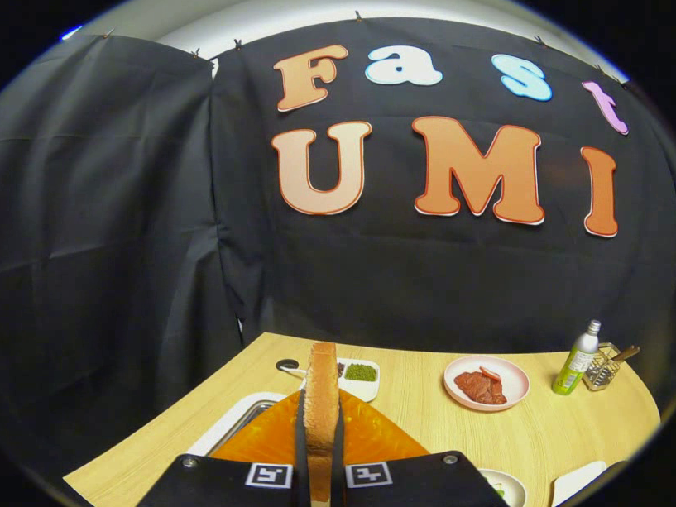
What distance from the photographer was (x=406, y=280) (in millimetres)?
757

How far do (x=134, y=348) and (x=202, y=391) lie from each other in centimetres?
36.3

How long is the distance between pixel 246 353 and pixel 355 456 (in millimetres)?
649

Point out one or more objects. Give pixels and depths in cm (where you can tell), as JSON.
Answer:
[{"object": "white plate", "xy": [515, 493]}, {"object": "orange toaster", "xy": [381, 441], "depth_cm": 7.9}]

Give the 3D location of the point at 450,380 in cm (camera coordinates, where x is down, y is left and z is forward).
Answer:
(31.0, -25.4, 49.6)

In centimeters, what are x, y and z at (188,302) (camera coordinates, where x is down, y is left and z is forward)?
(17.1, 48.3, 76.8)

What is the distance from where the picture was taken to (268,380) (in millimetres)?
509

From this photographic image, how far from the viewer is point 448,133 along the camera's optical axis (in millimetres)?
630

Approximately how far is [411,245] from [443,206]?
6.00 inches

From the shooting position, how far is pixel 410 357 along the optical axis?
626 millimetres

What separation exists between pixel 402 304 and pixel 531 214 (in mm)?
485

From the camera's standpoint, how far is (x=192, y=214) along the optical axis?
2.638ft

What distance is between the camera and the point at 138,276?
2.084 feet

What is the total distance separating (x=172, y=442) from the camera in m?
0.273

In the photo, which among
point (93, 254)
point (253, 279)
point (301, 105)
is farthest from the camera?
point (253, 279)

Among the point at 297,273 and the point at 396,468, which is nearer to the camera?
the point at 396,468

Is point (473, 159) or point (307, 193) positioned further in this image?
point (307, 193)

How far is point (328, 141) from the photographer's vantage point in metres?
0.764
